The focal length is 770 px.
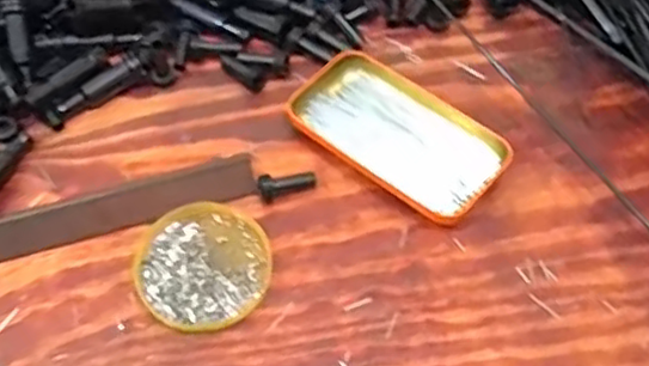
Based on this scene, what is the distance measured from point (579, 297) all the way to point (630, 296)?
0.031 m

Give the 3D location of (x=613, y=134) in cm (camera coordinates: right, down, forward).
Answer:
(20.0, -3.3, 53.9)

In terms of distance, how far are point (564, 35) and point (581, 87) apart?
2.05 inches

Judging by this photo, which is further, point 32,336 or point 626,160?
point 626,160

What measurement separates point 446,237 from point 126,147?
0.232 metres

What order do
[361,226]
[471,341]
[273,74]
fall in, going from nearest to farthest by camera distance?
[471,341] → [361,226] → [273,74]

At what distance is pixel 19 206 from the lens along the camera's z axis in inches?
20.47

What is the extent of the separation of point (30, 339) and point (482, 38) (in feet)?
1.250

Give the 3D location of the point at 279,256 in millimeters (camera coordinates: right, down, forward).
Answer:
(-29, 47, 488)

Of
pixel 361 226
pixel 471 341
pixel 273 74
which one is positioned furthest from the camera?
pixel 273 74

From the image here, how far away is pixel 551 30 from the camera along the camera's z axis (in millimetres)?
593

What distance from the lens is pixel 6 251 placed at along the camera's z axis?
0.498 m

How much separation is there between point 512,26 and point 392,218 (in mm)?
198

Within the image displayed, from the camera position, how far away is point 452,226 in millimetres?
494

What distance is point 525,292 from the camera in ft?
1.554

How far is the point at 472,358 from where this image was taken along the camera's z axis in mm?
450

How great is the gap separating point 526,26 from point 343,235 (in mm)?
231

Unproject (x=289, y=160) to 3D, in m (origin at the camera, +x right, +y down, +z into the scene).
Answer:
(-0.024, -0.015, 0.527)

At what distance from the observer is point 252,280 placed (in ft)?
1.565

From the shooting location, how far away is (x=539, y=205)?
1.661 ft

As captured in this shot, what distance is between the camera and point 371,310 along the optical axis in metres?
0.469

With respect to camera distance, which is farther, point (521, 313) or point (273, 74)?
point (273, 74)

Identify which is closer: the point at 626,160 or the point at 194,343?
the point at 194,343
